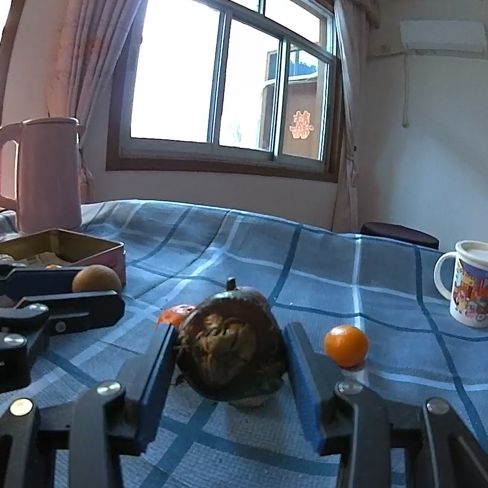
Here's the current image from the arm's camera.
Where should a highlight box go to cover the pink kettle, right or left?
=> Left.
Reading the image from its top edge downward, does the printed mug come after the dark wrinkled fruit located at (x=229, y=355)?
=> No.
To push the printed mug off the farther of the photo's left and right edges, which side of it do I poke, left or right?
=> Right.
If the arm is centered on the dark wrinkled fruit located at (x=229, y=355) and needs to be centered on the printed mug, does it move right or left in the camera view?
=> Right.
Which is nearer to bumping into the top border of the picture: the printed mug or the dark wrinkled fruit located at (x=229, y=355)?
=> The printed mug.
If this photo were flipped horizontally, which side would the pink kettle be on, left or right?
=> Right.
